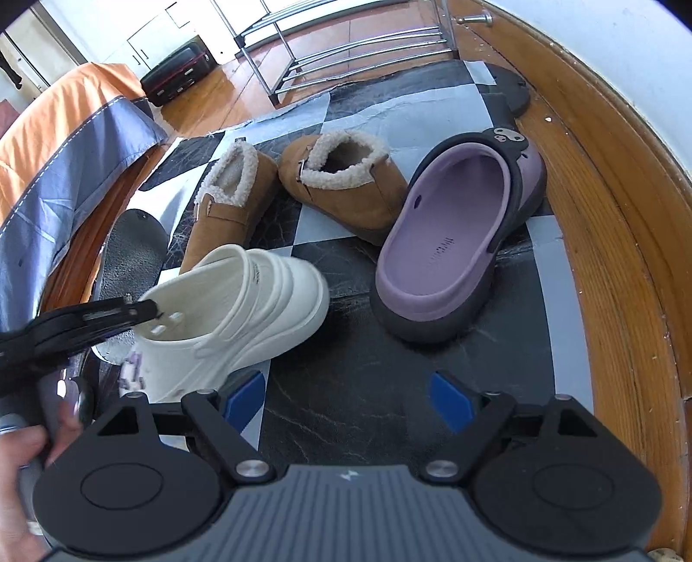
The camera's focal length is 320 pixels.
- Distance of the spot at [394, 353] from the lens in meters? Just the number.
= 0.284
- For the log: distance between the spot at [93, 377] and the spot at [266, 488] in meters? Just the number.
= 0.593
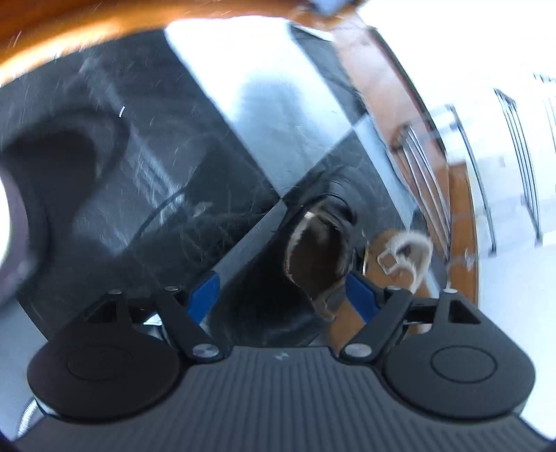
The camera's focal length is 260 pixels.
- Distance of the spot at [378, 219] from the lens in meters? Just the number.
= 0.439
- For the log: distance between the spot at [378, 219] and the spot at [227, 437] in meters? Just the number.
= 0.445
